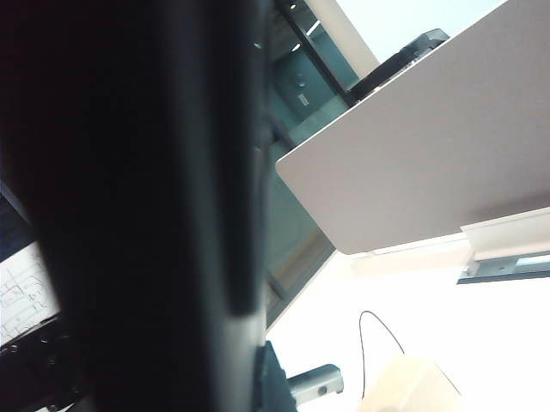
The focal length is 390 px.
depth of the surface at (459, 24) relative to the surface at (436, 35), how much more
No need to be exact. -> 499 mm
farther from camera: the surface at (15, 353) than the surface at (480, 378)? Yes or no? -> No
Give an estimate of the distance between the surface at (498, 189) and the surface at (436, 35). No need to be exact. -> 675 mm
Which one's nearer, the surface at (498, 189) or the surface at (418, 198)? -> The surface at (498, 189)
